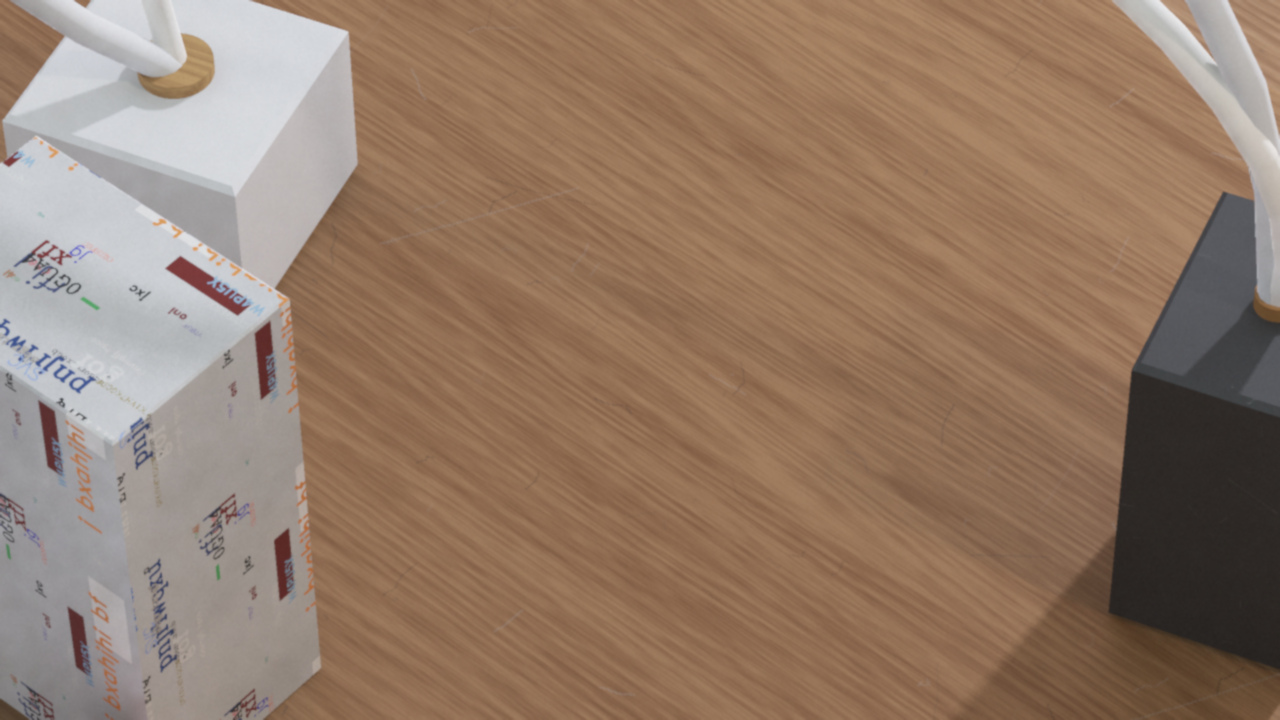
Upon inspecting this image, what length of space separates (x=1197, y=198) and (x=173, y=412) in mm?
410

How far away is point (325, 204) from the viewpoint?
1.659 meters

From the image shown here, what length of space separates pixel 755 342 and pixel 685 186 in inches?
2.80

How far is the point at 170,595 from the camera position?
4.747ft

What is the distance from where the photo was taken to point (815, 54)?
171.0 centimetres

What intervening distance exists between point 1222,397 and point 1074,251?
197mm

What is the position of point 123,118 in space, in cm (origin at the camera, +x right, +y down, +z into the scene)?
(-16.0, -7.5, 160.3)

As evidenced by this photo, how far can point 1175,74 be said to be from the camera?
5.587ft

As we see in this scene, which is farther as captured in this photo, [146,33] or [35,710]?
[146,33]

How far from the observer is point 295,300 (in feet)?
5.376

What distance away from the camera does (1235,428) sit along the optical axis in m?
1.467

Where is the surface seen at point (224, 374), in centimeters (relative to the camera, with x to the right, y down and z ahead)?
(-11.3, 0.4, 141.1)

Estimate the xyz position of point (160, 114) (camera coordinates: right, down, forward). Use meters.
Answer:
(-0.148, -0.076, 1.604)

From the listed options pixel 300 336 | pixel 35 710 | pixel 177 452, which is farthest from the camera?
pixel 300 336

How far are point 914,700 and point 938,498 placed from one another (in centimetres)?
7.9

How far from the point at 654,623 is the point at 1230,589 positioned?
0.172 meters

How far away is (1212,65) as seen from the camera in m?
1.419

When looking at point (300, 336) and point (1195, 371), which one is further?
point (300, 336)

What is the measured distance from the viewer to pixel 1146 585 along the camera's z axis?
153.2 centimetres

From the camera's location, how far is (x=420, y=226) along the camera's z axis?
1.660m

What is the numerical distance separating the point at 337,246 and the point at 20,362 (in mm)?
264

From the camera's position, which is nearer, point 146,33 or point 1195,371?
point 1195,371

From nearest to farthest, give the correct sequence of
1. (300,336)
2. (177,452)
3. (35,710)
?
(177,452)
(35,710)
(300,336)
